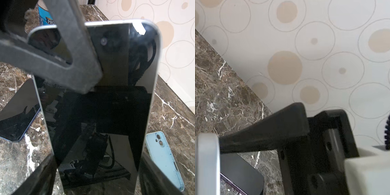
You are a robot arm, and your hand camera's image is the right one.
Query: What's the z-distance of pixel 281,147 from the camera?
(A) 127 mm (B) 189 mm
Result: B
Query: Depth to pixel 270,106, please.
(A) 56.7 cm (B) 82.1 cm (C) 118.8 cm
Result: B
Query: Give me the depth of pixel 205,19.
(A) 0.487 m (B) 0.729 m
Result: B
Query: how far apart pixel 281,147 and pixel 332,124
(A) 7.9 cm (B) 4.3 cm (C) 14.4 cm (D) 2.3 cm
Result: B
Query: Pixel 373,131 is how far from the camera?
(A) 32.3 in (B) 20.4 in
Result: A
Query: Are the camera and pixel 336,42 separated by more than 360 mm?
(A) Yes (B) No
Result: A
